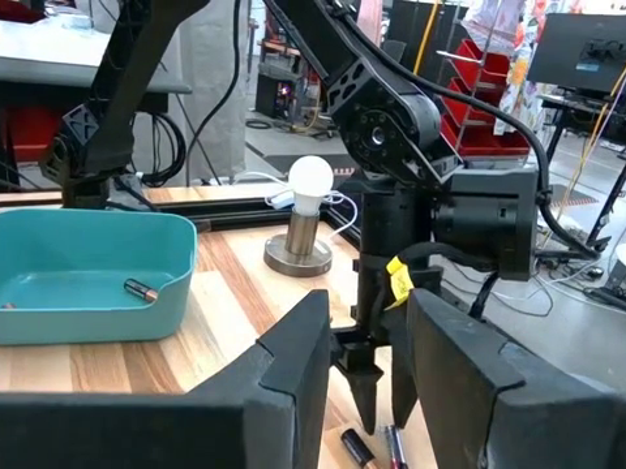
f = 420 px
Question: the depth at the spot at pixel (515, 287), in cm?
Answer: Around 249.0 cm.

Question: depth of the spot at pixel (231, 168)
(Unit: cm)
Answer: Around 263.6 cm.

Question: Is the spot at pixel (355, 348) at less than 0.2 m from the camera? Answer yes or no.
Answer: No.

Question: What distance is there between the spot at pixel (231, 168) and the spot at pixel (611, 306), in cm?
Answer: Around 242.5 cm.

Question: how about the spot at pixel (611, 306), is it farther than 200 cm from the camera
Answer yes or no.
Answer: Yes.

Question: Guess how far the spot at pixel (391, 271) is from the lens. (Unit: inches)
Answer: Around 12.3 in.

